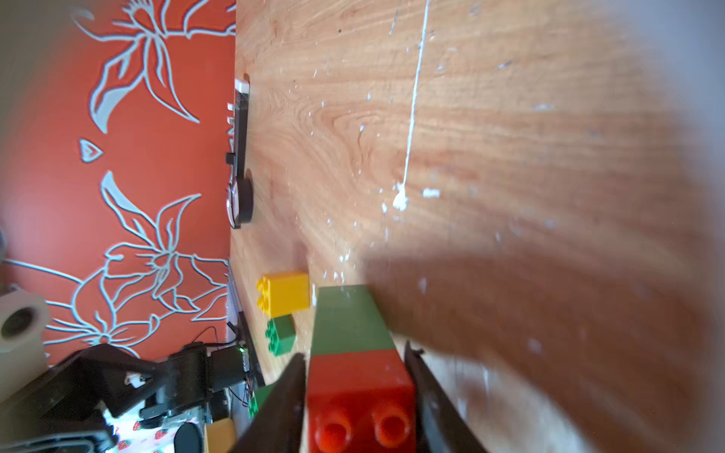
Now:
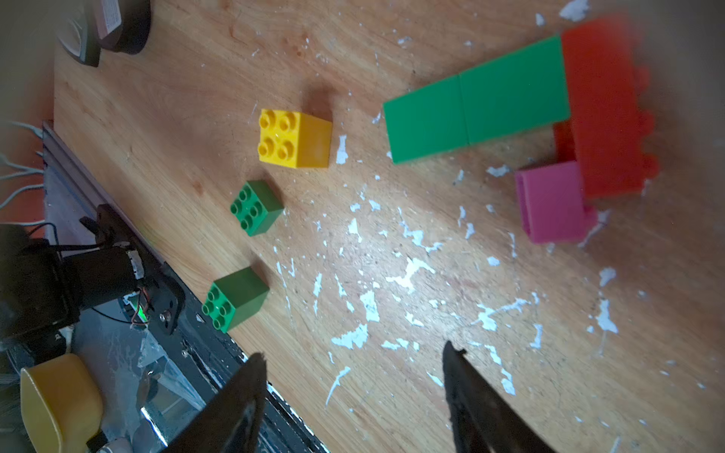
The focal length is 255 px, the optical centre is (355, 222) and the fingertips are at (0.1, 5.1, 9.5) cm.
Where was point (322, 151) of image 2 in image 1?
[304, 295]
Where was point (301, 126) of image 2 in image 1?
[271, 289]
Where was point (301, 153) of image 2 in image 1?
[276, 305]
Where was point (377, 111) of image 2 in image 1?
[324, 270]
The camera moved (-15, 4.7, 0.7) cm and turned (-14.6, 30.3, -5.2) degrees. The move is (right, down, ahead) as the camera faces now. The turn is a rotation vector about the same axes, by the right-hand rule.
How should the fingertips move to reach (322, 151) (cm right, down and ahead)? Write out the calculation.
Match in image 1: (304, 295)
Lens distortion: small
Corrected for the turn = (304, 295) rotated by (14.6, -30.3, 5.2) degrees = (129, 225)
Disparity in x = 129 - 322 = -193 px
Pixels from centre = 129 - 355 = -226 px
Depth = (focal length * move right - pixels from centre * move ahead) / disparity = (255 * (-15) - (-226) * 0.7) / (-193) = (-3825 - (-158.2)) / (-193) = -3666.8 / (-193) = 19.0 cm
Right of the camera ~ -2.5 cm
Down from the camera ~ -4.9 cm
From the fingertips = (right, down, depth) - fingertips = (-2.5, -4.9, 19.0) - (0.1, 5.1, 9.5) = (-2.6, -10.0, 9.5) cm
Between the fingers? no
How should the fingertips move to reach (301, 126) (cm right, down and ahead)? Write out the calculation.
Match in image 1: (271, 289)
Lens distortion: small
Corrected for the turn = (271, 289) rotated by (14.6, -30.3, 5.2) degrees = (69, 216)
Disparity in x = 69 - 301 = -232 px
Pixels from centre = 69 - 355 = -286 px
Depth = (focal length * move right - pixels from centre * move ahead) / disparity = (255 * (-15) - (-286) * 0.7) / (-232) = (-3825 - (-200.2)) / (-232) = -3624.8 / (-232) = 15.6 cm
Right of the camera ~ -3.3 cm
Down from the camera ~ -5.5 cm
From the fingertips = (right, down, depth) - fingertips = (-3.3, -5.5, 15.6) - (0.1, 5.1, 9.5) = (-3.4, -10.6, 6.1) cm
Between the fingers? no
